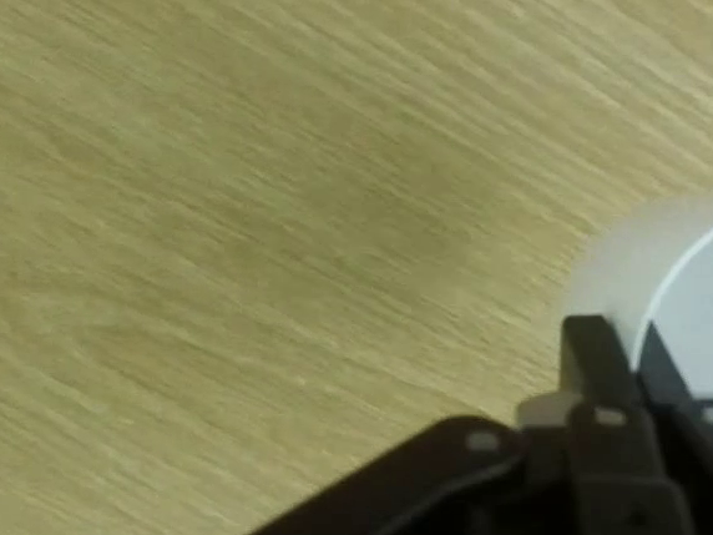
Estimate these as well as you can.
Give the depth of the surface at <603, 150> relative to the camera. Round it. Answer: About 27cm.
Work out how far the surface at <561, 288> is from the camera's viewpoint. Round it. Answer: About 29cm.
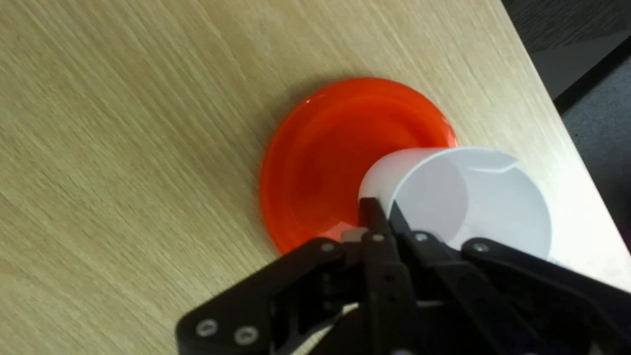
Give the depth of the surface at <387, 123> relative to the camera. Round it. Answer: About 22cm.
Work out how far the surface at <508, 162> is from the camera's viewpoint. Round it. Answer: About 18cm.
